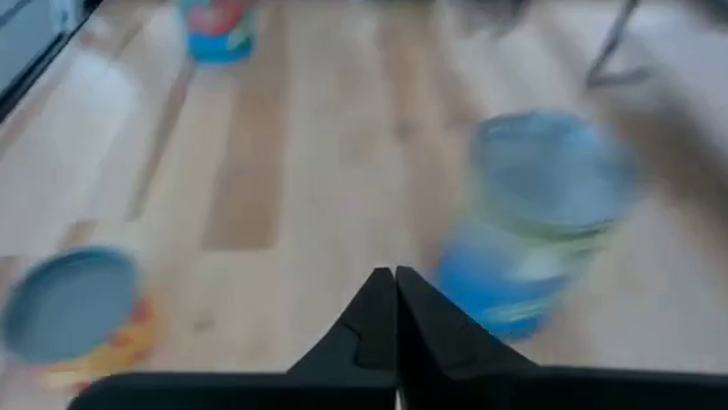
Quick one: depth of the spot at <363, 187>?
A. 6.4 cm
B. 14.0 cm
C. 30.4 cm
C
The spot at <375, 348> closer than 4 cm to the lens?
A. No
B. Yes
A
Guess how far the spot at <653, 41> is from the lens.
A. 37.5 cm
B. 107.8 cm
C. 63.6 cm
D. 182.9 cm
A
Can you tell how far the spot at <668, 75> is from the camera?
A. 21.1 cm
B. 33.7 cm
B
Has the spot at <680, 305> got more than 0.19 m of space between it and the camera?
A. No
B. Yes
B
